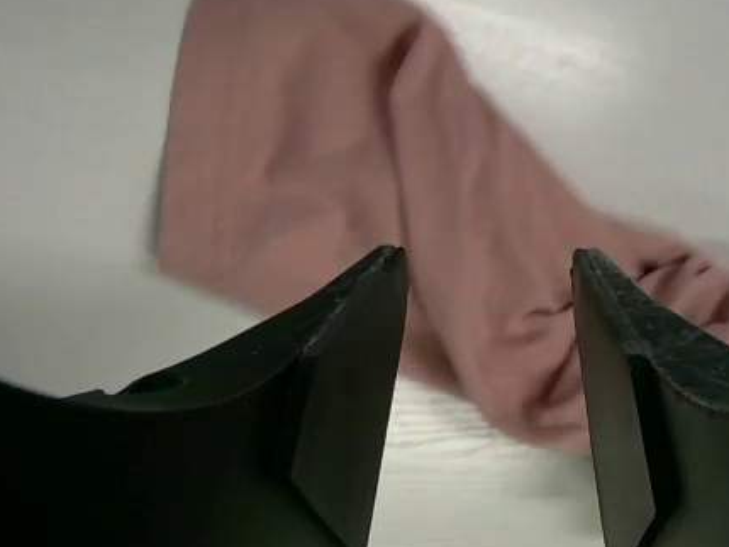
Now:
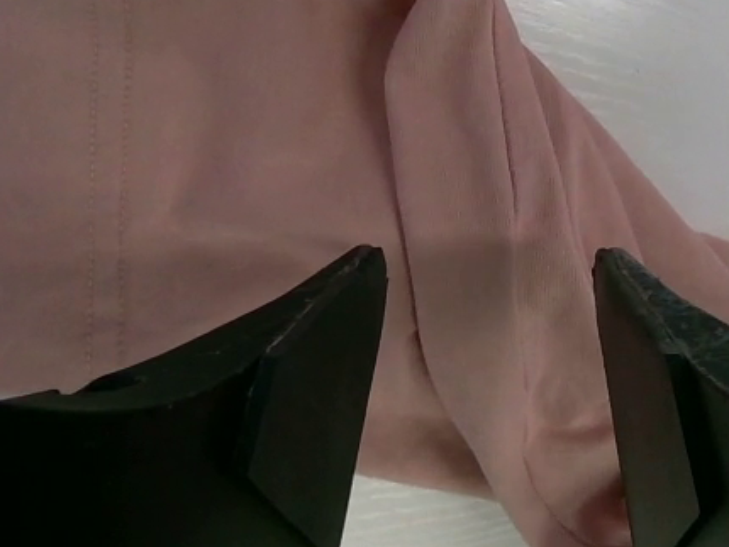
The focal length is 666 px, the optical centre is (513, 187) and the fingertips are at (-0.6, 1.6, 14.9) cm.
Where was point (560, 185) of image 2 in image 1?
[494, 166]
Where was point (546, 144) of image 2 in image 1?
[484, 139]
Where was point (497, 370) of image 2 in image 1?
[458, 287]
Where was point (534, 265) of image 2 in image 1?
[478, 211]
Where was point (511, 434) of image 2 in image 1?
[466, 336]
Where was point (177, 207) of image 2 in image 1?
[267, 167]
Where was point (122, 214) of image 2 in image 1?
[237, 170]
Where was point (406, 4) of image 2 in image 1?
[403, 54]
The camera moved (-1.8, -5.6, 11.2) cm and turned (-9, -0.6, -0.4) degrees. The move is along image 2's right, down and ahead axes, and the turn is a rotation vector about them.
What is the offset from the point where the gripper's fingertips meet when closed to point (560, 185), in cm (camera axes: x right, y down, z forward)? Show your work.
Same point in image 1: (494, 166)
Lens distortion: small
Without the rotation = (494, 166) rotated by (9, 0.6, 0.4) degrees = (501, 60)
Shift in y = 60 − 185 = -125 px
Pixels from centre = 60 − 187 = -127 px
Depth = (focal length × move down − pixels from centre × move ahead) ÷ shift = (666 × (-5.6) − (-127) × 11.2) ÷ (-125) = (-3729.6 − (-1422.4)) ÷ (-125) = -2307.2 ÷ (-125) = 18.5 cm
Right of the camera = (x − centre x) × depth ÷ focal length = (560 − 513) × 18.5 ÷ 666 = 1.3 cm
Down from the camera = (y − centre y) × depth ÷ focal length = (185 − 187) × 18.5 ÷ 666 = -0.1 cm
From the fingertips = (right, down, depth) − fingertips = (1.3, -0.1, 18.5) − (-0.6, 1.6, 14.9) = (1.9, -1.7, 3.6) cm
Between the fingers? no
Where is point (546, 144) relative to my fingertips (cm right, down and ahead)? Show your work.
Same point in image 1: (484, 139)
Lens distortion: small
Without the rotation = (484, 139) rotated by (9, 0.6, 0.4) degrees = (491, 32)
Shift in y = 32 − 144 = -112 px
Pixels from centre = 32 − 187 = -155 px
Depth = (focal length × move down − pixels from centre × move ahead) ÷ shift = (666 × (-5.6) − (-155) × 11.2) ÷ (-112) = (-3729.6 − (-1736)) ÷ (-112) = -1993.6 ÷ (-112) = 17.8 cm
Right of the camera = (x − centre x) × depth ÷ focal length = (546 − 513) × 17.8 ÷ 666 = 0.9 cm
Down from the camera = (y − centre y) × depth ÷ focal length = (144 − 187) × 17.8 ÷ 666 = -1.1 cm
From the fingertips = (right, down, depth) − fingertips = (0.9, -1.1, 17.8) − (-0.6, 1.6, 14.9) = (1.5, -2.7, 2.9) cm
Between the fingers? no
